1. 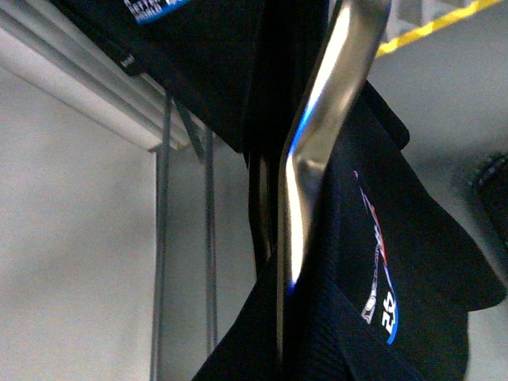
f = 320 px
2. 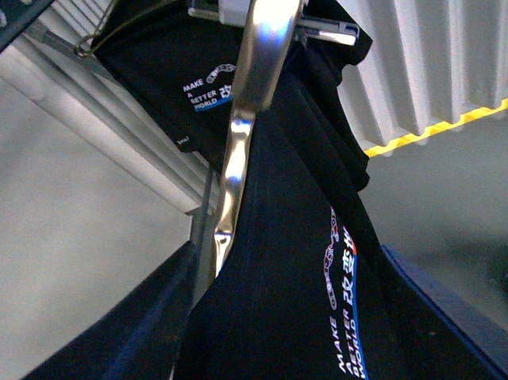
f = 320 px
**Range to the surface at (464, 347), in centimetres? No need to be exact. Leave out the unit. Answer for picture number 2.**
6

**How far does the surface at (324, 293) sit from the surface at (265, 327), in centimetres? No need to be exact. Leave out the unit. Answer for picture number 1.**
2

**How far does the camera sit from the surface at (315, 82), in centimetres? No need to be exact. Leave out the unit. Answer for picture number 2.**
76

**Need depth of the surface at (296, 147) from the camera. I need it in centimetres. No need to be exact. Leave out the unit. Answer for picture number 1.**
8

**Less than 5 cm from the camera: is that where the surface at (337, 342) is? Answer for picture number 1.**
No

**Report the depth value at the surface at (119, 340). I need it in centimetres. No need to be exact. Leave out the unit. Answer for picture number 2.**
6

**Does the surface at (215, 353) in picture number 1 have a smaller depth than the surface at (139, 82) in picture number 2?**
Yes

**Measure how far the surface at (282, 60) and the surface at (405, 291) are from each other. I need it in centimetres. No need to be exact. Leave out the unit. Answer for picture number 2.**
11

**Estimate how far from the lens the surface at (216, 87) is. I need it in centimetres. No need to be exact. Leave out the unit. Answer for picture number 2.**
81

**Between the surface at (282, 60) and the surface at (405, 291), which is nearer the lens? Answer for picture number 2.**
surface at (405, 291)

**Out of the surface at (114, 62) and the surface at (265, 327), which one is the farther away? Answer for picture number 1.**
surface at (114, 62)

